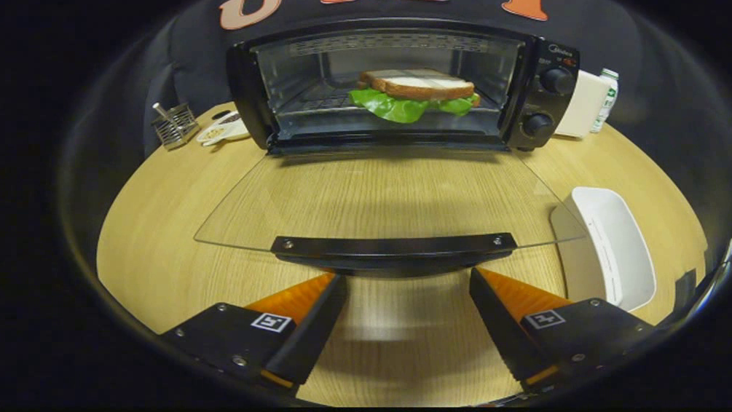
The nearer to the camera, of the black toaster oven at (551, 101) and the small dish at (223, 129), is the black toaster oven.
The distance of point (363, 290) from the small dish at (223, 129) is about 48.3 cm.
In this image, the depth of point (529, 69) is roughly 15.5 cm.
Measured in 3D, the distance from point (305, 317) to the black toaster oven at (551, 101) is 29.8 cm.
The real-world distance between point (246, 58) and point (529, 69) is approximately 30.0 cm.
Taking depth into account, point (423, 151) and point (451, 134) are 4.3 cm apart.
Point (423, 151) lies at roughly 27.9 cm from the camera.
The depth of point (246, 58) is 18.9 cm.
